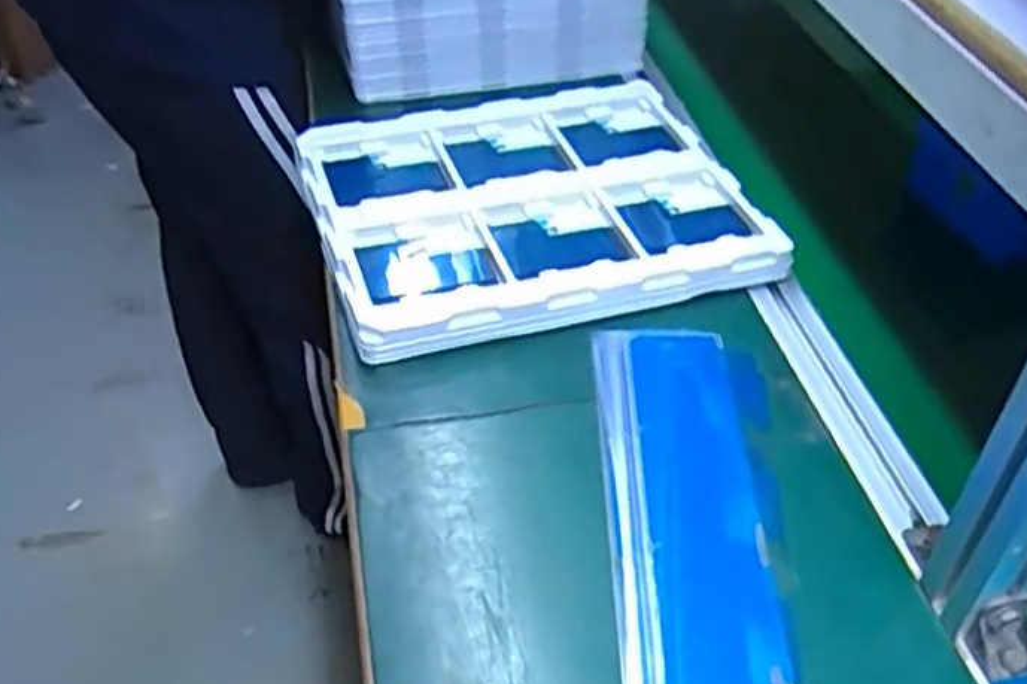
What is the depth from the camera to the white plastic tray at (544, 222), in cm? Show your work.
Opposite edges: (345, 321), (783, 231)
Real size parallel to the image plane ≈ 34.8 cm
Size in pixels = √((783 - 345)² + (321 - 231)²) = 447 px
Focal length ≈ 940 px
Distance from the camera = focal length × real size / size in pixels = 940 × 34.8 / 447 = 73.2 cm
